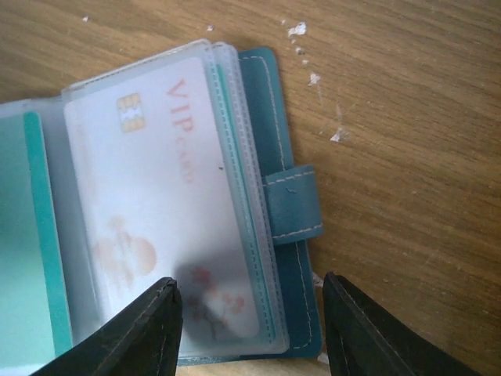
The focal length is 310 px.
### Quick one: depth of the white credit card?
Depth: 9.6cm.

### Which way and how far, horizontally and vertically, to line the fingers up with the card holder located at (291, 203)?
Roughly 1.2cm right and 2.7cm up.

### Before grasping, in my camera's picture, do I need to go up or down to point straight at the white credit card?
Camera frame says up.

